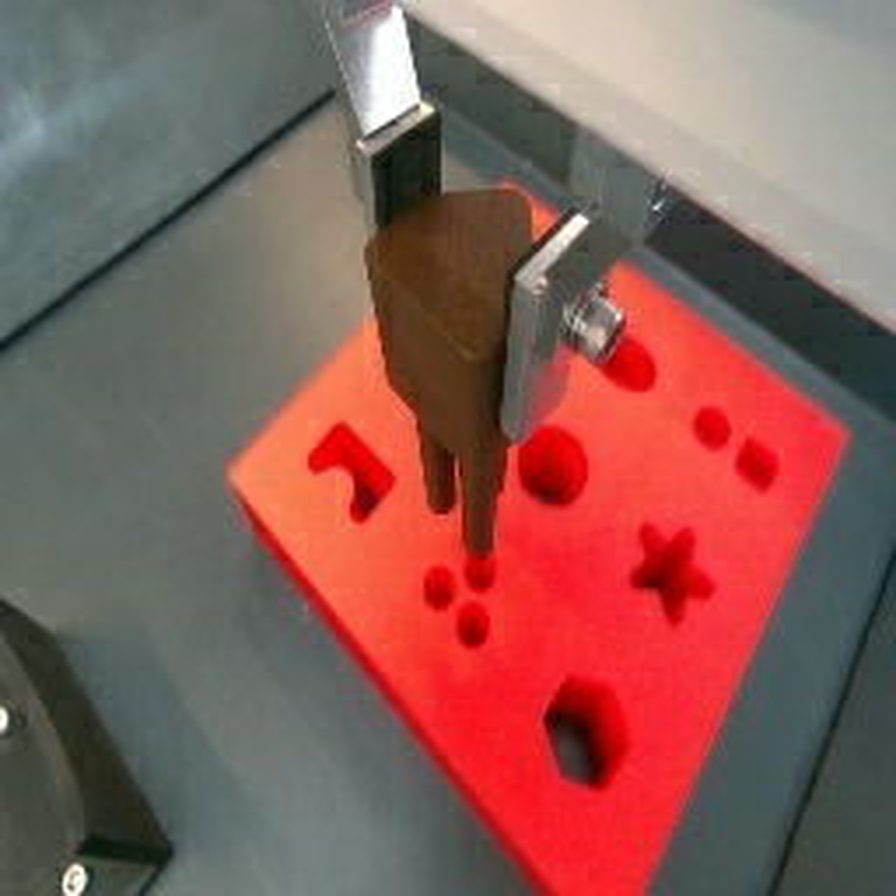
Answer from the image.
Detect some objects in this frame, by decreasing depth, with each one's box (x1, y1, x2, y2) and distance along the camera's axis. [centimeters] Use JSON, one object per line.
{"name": "red board with holes", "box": [231, 266, 847, 896], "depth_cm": 24.3}
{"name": "black plastic part", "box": [0, 598, 172, 896], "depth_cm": 20.5}

